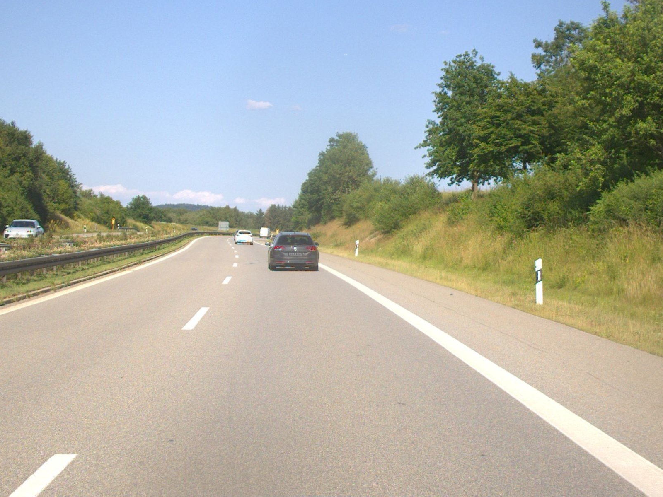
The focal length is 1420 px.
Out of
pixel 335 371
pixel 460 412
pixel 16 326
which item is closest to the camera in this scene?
pixel 460 412

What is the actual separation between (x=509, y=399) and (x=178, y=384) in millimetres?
3256

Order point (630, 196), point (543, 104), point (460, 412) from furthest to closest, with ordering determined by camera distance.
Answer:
1. point (543, 104)
2. point (630, 196)
3. point (460, 412)

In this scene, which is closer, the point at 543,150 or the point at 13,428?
the point at 13,428

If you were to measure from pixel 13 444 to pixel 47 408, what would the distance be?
2077 mm

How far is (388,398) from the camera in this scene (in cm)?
1269

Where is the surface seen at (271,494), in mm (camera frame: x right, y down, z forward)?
(-340, 1390, 8077)

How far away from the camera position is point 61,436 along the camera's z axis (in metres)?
10.2

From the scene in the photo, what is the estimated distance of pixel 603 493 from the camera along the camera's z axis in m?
8.15

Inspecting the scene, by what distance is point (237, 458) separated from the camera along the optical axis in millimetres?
9403

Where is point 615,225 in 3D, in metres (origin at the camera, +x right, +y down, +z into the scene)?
(8.57, -0.69, 43.02)

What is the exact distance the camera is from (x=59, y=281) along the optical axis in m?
34.5

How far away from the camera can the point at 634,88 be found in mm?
45376

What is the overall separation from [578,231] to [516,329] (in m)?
29.8

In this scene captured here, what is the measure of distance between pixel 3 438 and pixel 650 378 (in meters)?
6.95

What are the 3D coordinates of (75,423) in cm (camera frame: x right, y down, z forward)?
(-198, 134, 1095)

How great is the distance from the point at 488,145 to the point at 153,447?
71266mm

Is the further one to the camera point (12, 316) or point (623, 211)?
point (623, 211)

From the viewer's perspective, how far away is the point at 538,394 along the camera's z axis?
1289 cm

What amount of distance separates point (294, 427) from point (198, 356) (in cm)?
592

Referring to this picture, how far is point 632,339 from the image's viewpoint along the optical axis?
1920cm

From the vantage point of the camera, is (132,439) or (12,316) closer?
(132,439)

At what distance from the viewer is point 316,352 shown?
17.2 metres
